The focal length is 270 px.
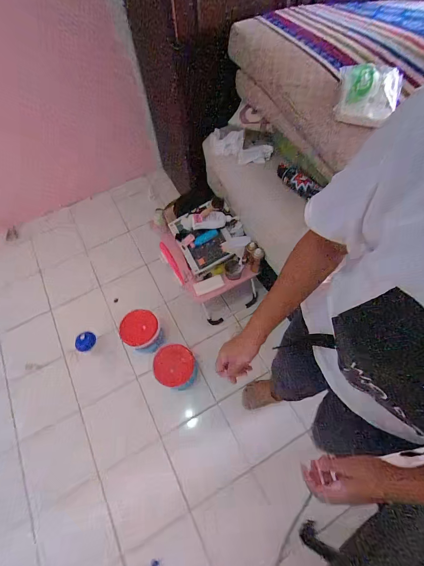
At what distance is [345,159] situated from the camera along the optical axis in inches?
37.35

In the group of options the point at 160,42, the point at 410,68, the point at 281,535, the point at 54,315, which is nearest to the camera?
the point at 160,42

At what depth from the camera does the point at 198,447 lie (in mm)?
1373

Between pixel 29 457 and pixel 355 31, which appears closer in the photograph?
pixel 355 31

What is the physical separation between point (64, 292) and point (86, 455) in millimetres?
897

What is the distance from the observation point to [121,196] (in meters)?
2.183

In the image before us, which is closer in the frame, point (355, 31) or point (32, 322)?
point (355, 31)

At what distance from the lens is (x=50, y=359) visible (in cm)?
163.5

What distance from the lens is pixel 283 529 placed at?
1.242 metres

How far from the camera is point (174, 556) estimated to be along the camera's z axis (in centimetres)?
119.2

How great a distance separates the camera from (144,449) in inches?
54.22

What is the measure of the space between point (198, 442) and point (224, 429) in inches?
5.69

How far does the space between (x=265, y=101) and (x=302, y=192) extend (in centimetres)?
40.7

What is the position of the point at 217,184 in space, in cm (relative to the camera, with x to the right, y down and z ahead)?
(2.7, -49.9, 136.4)

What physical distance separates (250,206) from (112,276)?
0.967m

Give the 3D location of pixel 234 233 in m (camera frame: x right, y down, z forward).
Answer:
(0.116, -0.260, 1.415)

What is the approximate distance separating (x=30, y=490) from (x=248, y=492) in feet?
3.383

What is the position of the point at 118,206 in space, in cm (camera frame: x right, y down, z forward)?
(-75.9, -62.0, 219.0)

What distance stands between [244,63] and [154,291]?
123.7 centimetres

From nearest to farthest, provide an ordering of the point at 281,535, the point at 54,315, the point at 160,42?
the point at 160,42 → the point at 281,535 → the point at 54,315

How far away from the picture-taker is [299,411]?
1.345 m

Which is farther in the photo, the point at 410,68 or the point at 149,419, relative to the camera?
the point at 149,419

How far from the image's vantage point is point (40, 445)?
1.304m
